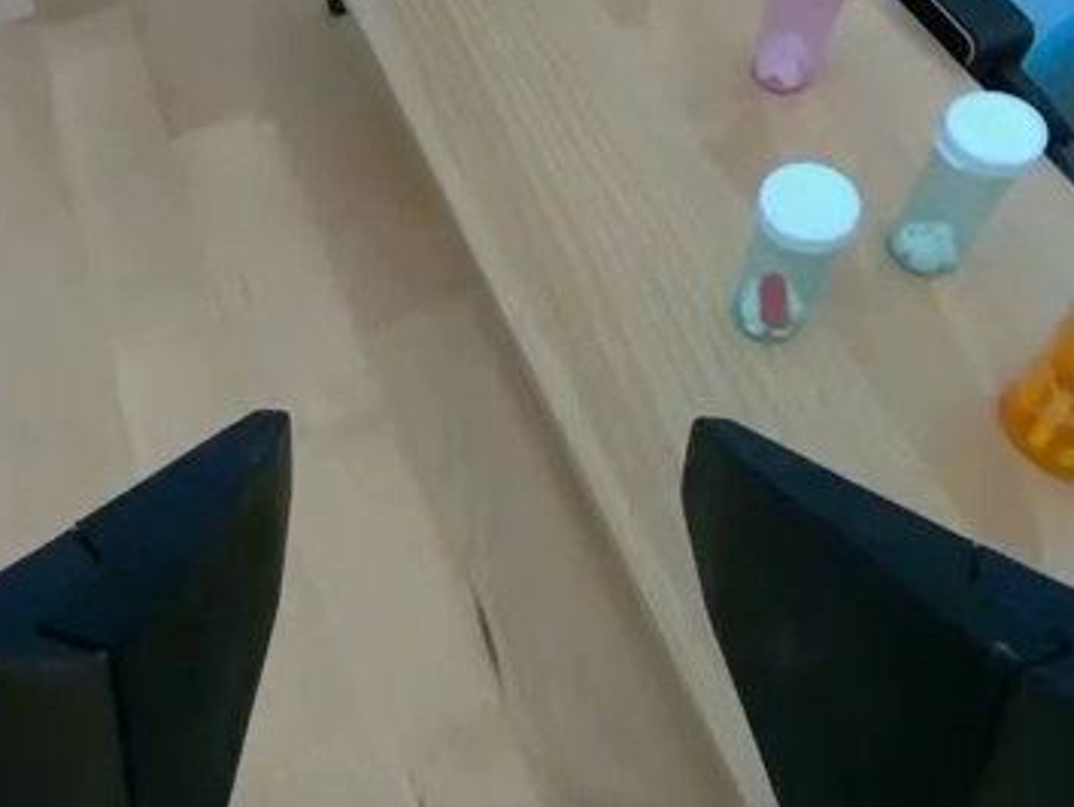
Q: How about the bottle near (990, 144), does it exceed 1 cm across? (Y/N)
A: Y
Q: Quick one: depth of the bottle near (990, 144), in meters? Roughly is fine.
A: roughly 0.27 m
